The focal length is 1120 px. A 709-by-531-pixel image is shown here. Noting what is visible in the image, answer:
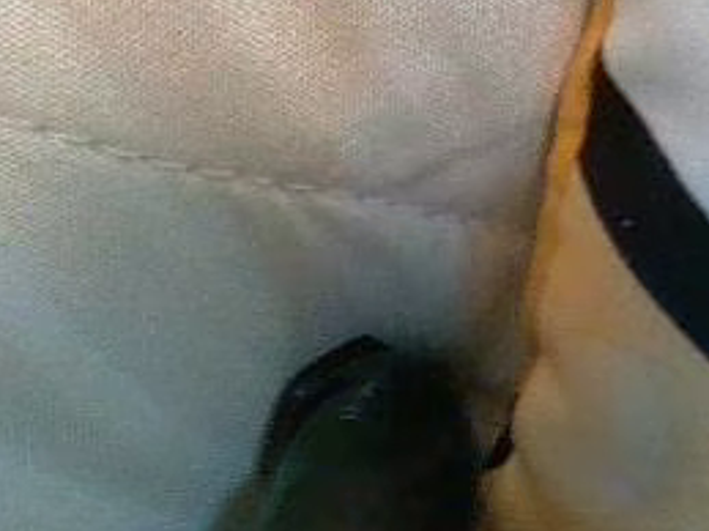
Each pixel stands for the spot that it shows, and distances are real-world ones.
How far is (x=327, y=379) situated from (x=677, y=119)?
0.116 ft

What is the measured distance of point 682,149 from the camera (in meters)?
0.067

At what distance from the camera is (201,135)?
0.257 ft

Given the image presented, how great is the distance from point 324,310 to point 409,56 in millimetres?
21

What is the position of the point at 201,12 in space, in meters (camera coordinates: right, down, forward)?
(-0.010, -0.016, 0.075)

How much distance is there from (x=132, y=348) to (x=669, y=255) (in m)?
0.039

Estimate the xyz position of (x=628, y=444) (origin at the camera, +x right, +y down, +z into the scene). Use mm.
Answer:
(18, 12, 72)

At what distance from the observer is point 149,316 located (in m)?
0.082

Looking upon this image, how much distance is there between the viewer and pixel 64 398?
0.082m

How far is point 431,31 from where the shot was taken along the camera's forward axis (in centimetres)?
7.6

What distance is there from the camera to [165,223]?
79 mm

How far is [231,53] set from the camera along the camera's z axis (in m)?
0.076

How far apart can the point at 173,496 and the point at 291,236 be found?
23 millimetres

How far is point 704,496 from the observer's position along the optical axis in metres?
0.070

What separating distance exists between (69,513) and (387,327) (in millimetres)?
27

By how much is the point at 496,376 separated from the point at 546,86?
2.6 cm

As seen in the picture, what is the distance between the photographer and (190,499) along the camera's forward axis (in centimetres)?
8.9

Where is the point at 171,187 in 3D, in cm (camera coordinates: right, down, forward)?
(-1.2, -0.5, 7.8)
